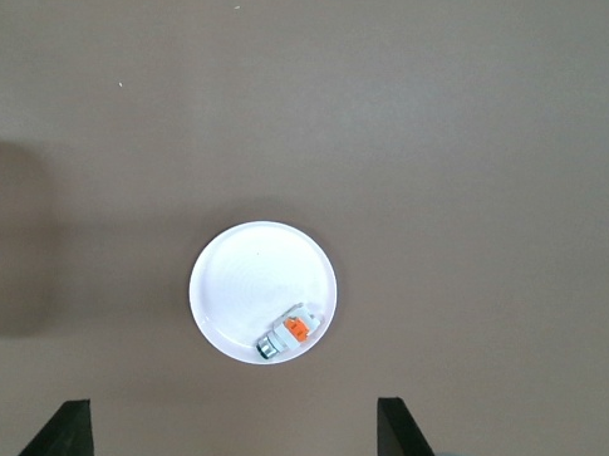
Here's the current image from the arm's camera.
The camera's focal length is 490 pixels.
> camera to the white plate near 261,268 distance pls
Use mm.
616 millimetres
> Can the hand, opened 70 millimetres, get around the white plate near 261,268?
no
